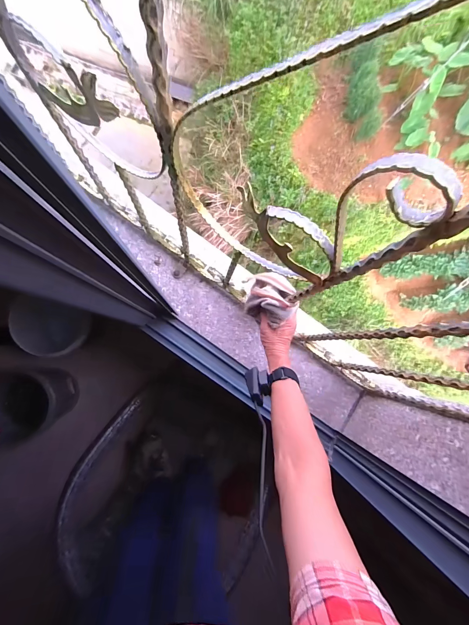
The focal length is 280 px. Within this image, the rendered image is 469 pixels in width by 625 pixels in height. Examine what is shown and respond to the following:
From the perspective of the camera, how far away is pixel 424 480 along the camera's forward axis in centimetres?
49.4

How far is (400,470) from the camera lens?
54.4cm

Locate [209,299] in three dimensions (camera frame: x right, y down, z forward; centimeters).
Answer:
(-7.0, -3.7, 78.5)

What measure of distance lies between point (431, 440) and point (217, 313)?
0.55 m

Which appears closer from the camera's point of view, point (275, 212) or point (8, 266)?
point (8, 266)

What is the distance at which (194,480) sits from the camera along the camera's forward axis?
998mm

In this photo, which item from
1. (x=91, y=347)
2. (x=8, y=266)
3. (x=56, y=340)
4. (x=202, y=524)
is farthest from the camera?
(x=91, y=347)

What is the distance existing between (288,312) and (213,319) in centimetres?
28.8

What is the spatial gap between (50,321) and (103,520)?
30.65 inches

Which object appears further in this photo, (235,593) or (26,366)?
(26,366)

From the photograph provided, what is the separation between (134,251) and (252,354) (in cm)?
43.3

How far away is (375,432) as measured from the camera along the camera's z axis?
0.67 m

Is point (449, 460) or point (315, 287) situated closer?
point (315, 287)

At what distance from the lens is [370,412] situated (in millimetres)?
725

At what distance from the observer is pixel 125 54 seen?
0.25 metres

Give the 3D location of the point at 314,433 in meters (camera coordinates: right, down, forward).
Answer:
(0.121, 0.183, 0.424)

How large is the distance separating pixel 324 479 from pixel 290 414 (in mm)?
102

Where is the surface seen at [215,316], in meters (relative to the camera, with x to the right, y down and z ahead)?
(-0.052, 0.010, 0.783)

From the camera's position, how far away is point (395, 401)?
0.67 metres

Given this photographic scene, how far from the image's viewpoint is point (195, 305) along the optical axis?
0.78 metres

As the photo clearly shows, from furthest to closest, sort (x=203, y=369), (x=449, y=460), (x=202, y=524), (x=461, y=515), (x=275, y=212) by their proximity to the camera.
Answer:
(x=202, y=524), (x=203, y=369), (x=449, y=460), (x=461, y=515), (x=275, y=212)

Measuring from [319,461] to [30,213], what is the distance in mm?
428

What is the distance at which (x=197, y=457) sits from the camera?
1024 mm
